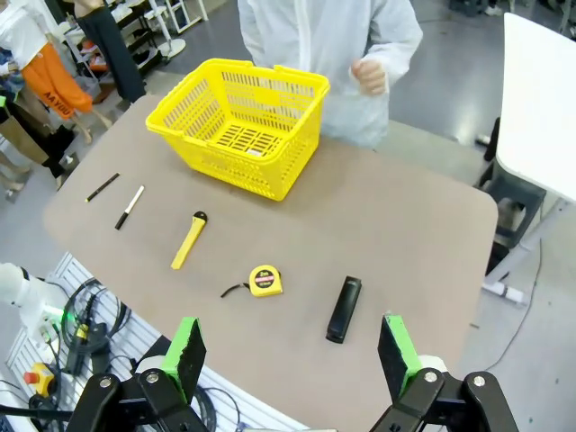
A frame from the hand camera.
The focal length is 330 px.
Pixel column 476, row 146 sits 1.9 m from the camera.
Between pixel column 71, row 332 and pixel column 50, row 130, the one that comes first in depth is pixel column 71, row 332.
Pixel column 485, row 76 appears at a camera distance of 2.2 m.
Comparing pixel column 278, row 98 and pixel column 315, row 109, the smaller distance from the camera belongs to pixel column 315, row 109.
From the viewpoint of this photo, pixel column 436, row 111 is 2.0 m away.
From pixel column 485, row 76 to pixel column 278, row 98 it is 2.4 m.
The straight-line distance between pixel column 315, row 109 and pixel column 50, row 130 is 2.8 m.
